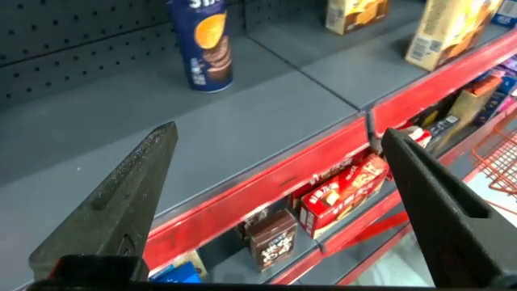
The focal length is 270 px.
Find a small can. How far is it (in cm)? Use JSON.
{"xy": [198, 15], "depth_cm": 29.9}
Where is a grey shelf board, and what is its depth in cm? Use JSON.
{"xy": [70, 132], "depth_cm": 33.5}
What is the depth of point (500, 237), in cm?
7.4
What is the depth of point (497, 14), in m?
0.491
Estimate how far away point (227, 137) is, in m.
0.319
